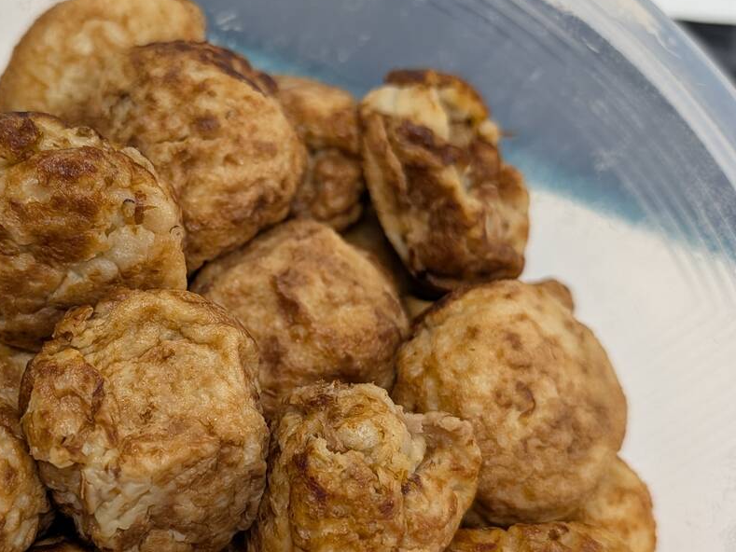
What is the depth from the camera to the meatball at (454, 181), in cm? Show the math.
Opposite edges: (391, 73), (493, 280)
Physical span across the view ≈ 4.1 cm
Apparent span = sqrt((493 - 391)^2 + (280 - 73)^2) = 231 px
Focal length ≈ 1040 px
Distance = focal length * physical span / apparent span = 1040 * 4.1 / 231 = 18.5 cm
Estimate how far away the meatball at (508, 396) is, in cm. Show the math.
Opposite edges: (436, 304), (584, 506)
Physical span across the view ≈ 3.5 cm
Apparent span = sqrt((584 - 436)^2 + (506 - 304)^2) = 250 px
Distance = focal length * physical span / apparent span = 1040 * 3.5 / 250 = 14.6 cm
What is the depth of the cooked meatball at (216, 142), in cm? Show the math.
Opposite edges: (148, 44), (264, 231)
Physical span across the view ≈ 3.2 cm
Apparent span = sqrt((264 - 148)^2 + (231 - 44)^2) = 220 px
Distance = focal length * physical span / apparent span = 1040 * 3.2 / 220 = 15.1 cm
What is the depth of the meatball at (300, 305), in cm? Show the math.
Opposite edges: (289, 220), (386, 388)
Physical span across the view ≈ 3.1 cm
Apparent span = sqrt((386 - 289)^2 + (388 - 220)^2) = 194 px
Distance = focal length * physical span / apparent span = 1040 * 3.1 / 194 = 16.6 cm
